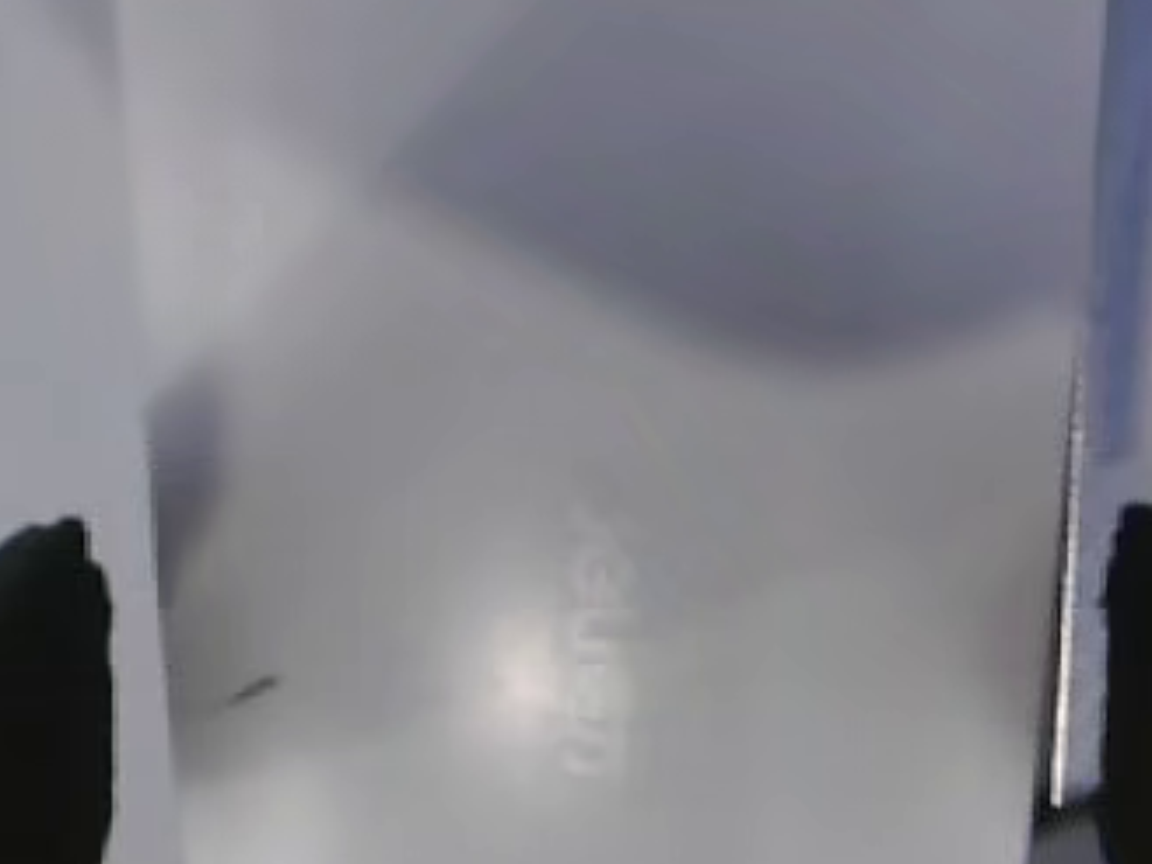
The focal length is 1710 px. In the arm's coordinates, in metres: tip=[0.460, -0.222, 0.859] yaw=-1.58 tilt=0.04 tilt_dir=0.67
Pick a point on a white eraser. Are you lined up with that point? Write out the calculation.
White eraser: at (611, 299)
Going straight down, the gripper lands at: (597, 624)
Error right in the image ≈ 0.001 m
Error up in the image ≈ 0.025 m
Image right, in the arm's axes = (cos(yaw), sin(yaw)) = (cos(-1.58), sin(-1.58)) = (-0.009, -1.000)
Image up, in the arm's axes = (-sin(yaw), cos(yaw)) = (1.000, -0.009)
Move = error right × image right + error up × image up = 0.001 × (-0.009, -1.000) + 0.025 × (1.000, -0.009) = (0.025, -0.001) m
Goal = tip + move = (0.460, -0.222) + (0.025, -0.001) = (0.485, -0.223) m
Length of the move = √(0.025² + (-0.001)²) = 0.025 m
Lined up (within 0.02 m)? 0.025 ≥ 0.02, so no
